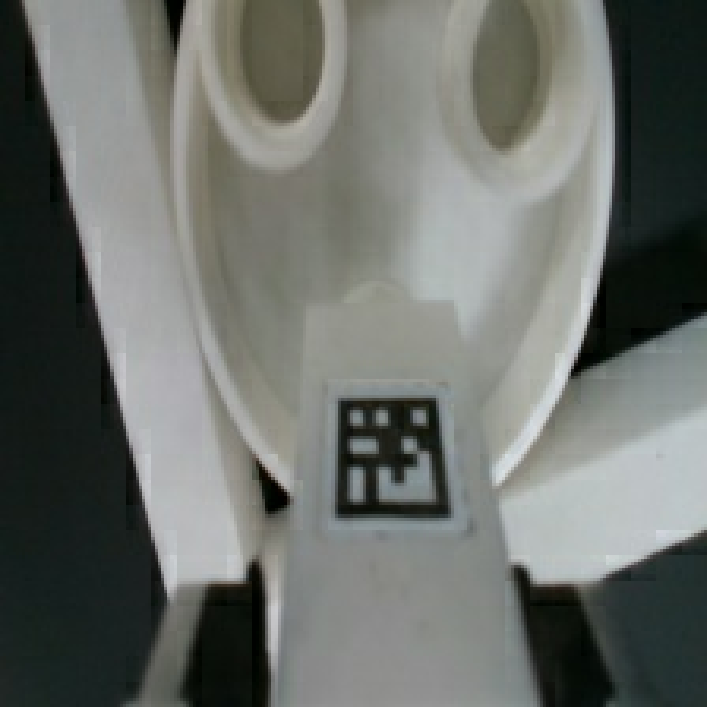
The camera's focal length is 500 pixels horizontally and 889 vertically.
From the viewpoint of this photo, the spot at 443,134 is 0.136 meters away.
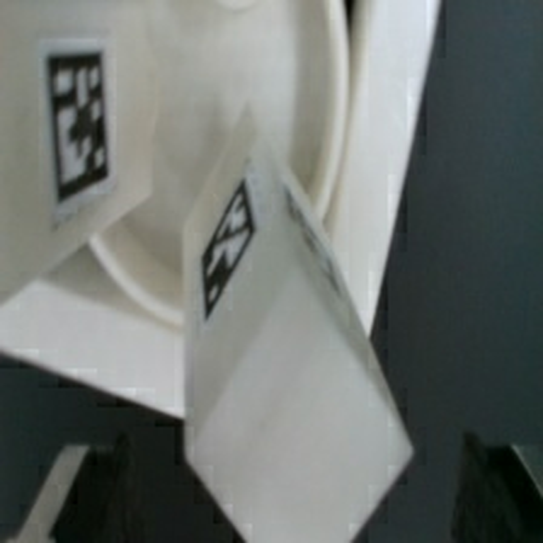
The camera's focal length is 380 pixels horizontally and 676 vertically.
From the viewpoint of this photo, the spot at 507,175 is 0.167 meters away.
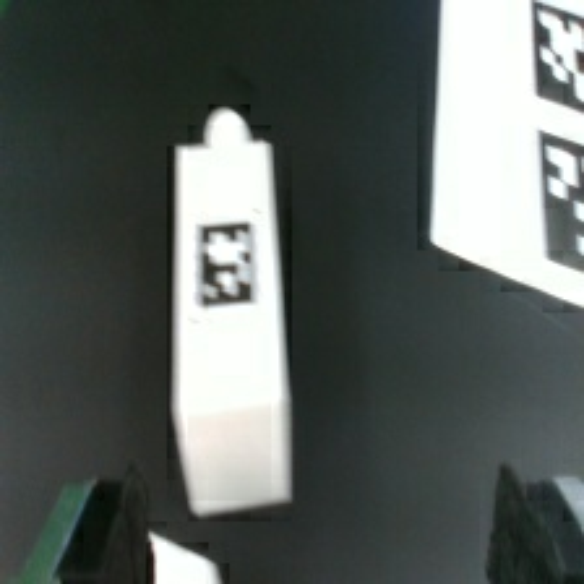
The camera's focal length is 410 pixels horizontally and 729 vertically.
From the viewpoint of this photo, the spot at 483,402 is 0.174 meters away.
